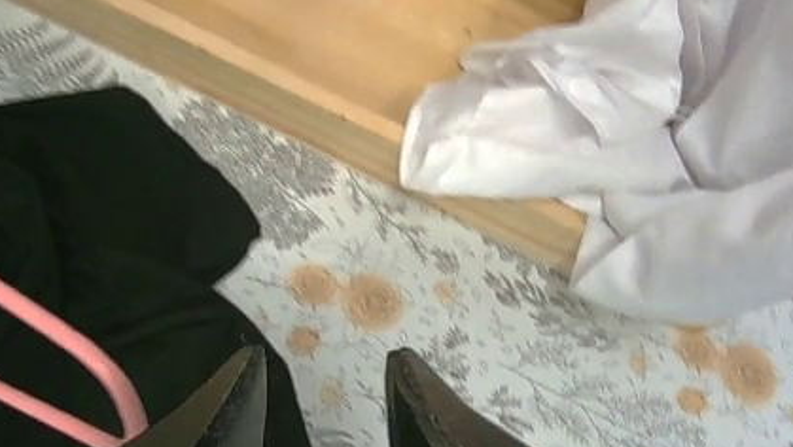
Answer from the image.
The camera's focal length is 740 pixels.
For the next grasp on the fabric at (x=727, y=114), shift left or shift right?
Right, judging by the image.
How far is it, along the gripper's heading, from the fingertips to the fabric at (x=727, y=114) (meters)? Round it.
Around 0.29 meters forward.
